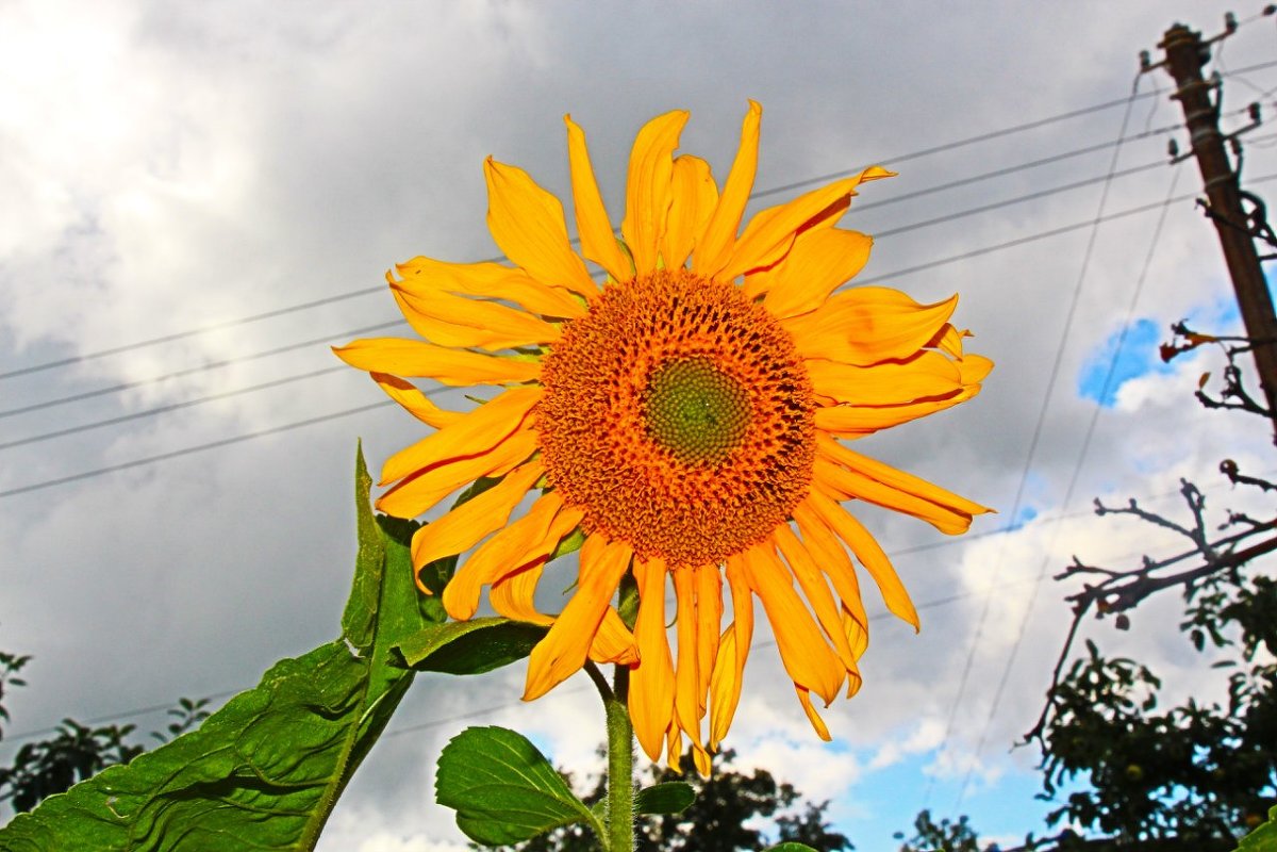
1. Give me the range from the camera to the yellow petal at pixel (434, 363).
I'd say 67.7 centimeters.
2. 4.4 centimeters: is the flower disc wider than that? (Y/N)
Y
3. Depth reading at the flower disc?
That's 71.0 centimeters.
